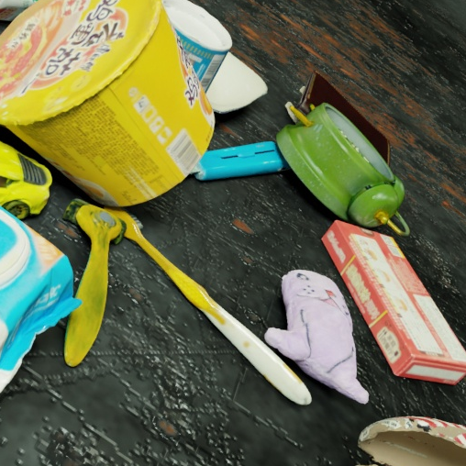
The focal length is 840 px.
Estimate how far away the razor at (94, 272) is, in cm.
50.8
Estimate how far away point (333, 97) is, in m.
0.899
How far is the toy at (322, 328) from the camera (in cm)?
59.5
